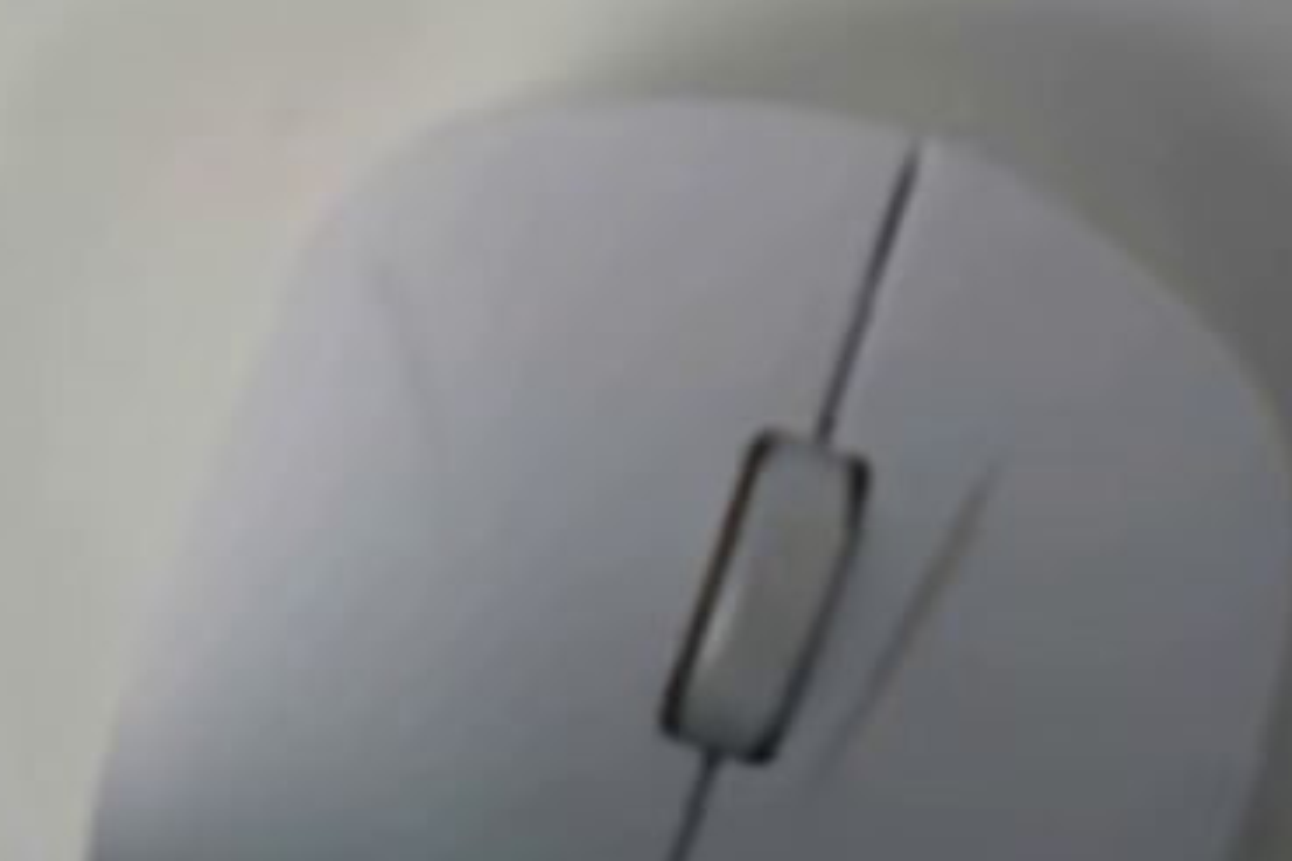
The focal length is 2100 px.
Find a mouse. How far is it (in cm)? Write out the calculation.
Position in the image: (681, 778)
Edge pixels: (124, 707), (1269, 707)
Span in pixels = 1269 - 124 = 1145 px
Physical span ≈ 6.2 cm
Depth = focal length × physical span / span in pixels = 2100 × 6.2 / 1145 = 11.4 cm
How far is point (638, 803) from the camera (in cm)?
11.0
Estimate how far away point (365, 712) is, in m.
0.11
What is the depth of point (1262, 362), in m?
0.13
